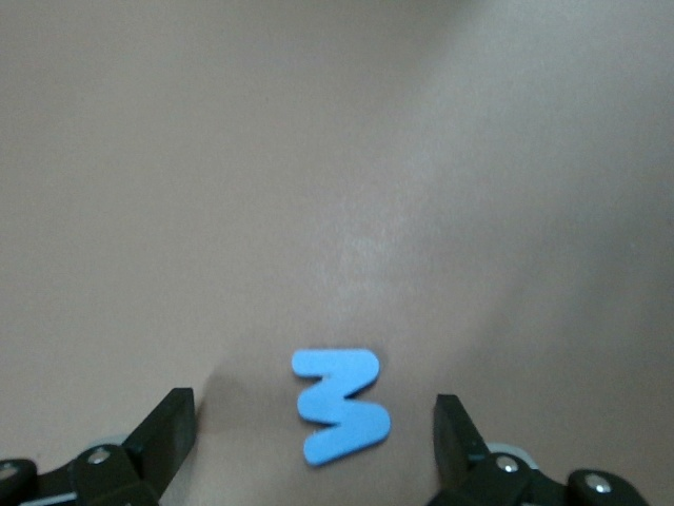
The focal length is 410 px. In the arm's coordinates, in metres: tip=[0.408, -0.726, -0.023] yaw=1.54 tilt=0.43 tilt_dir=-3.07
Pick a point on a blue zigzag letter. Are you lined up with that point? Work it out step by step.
Blue zigzag letter: at (361, 424)
Where the gripper would land: (314, 412)
Error right in the image ≈ 0.019 m
Error up in the image ≈ -0.004 m
Image right, in the arm's axes = (cos(yaw), sin(yaw)) = (cos(1.54), sin(1.54)) = (0.031, 1.000)
Image up, in the arm's axes = (-sin(yaw), cos(yaw)) = (-1.000, 0.031)
Move = error right · image right + error up · image up = 0.019 · (0.031, 1.000) + (-0.004) · (-1.000, 0.031) = (0.005, 0.019) m
Target = tip + move = (0.408, -0.726) + (0.005, 0.019) = (0.413, -0.707) m
Length of the move = √(0.005² + 0.019²) = 0.01965 m
Lined up (within 0.02 m)? 0.01965 < 0.02, so yes
